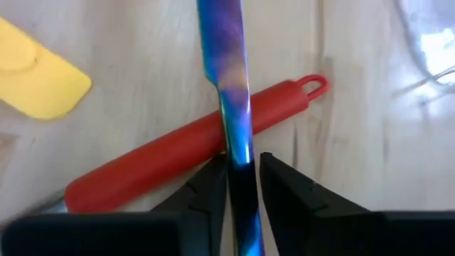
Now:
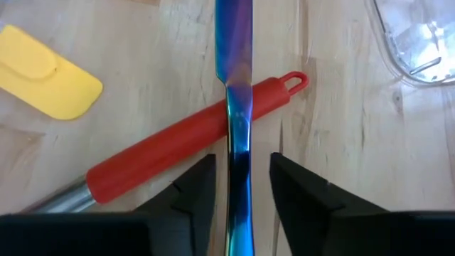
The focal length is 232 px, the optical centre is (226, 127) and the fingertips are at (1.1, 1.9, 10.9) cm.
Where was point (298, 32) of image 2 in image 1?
[313, 29]
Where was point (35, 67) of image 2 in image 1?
[12, 58]
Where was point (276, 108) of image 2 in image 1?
[293, 114]
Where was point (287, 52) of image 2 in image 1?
[301, 50]
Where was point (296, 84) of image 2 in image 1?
[316, 89]
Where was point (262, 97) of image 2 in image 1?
[277, 102]
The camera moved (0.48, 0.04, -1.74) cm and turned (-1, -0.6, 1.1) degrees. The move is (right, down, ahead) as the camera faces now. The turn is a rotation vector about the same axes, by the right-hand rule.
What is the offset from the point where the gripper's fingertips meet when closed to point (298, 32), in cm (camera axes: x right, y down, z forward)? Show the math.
In image 1: (313, 29)
Lens distortion: small
Without the rotation = (313, 29) rotated by (1, 0.6, -1.1) degrees = (314, 22)
Parallax in x = 314 - 298 = 16 px
Pixels from centre = 314 - 226 = 88 px
Depth = (focal length * move right - pixels from centre * move ahead) / parallax = (232 * 0.48 - 88 * (-1.74)) / 16 = (111.36 - (-153.12)) / 16 = 264.48 / 16 = 16.5 cm
Right of the camera = (x - centre x) * depth / focal length = (298 - 226) * 16.5 / 232 = 5.1 cm
Down from the camera = (y - centre y) * depth / focal length = (32 - 127) * 16.5 / 232 = -6.8 cm
Offset = (right, down, depth) - fingertips = (5.1, -6.8, 16.5) - (1.1, 1.9, 10.9) = (4.0, -8.7, 5.6) cm
Between the fingers? no
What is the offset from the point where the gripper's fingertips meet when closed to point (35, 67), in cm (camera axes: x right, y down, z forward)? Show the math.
In image 1: (12, 58)
Lens distortion: small
Without the rotation = (12, 58) rotated by (1, 0.6, -1.1) degrees = (14, 58)
Parallax in x = 14 - 35 = -21 px
Pixels from centre = 14 - 226 = -212 px
Depth = (focal length * move right - pixels from centre * move ahead) / parallax = (232 * 0.48 - (-212) * (-1.74)) / (-21) = (111.36 - 368.88) / (-21) = -257.52 / (-21) = 12.3 cm
Right of the camera = (x - centre x) * depth / focal length = (35 - 226) * 12.3 / 232 = -10.1 cm
Down from the camera = (y - centre y) * depth / focal length = (67 - 127) * 12.3 / 232 = -3.2 cm
Offset = (right, down, depth) - fingertips = (-10.1, -3.2, 12.3) - (1.1, 1.9, 10.9) = (-11.2, -5.1, 1.4) cm
Between the fingers? no
